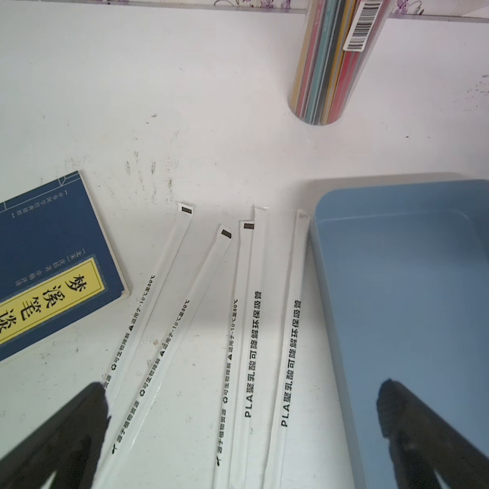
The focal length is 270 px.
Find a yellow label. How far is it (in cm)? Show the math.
Location: (42, 303)
Endpoints: (31, 288), (47, 320)
Size in the image = sqrt((47 - 31)**2 + (320 - 288)**2) = 36 px
Physical size ~ 3.0 cm
Depth = focal length * physical size / size in the image = 270 * 3.0 / 36 = 22.5 cm
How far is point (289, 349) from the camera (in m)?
0.228
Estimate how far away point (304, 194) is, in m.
0.280
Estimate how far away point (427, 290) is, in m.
0.251
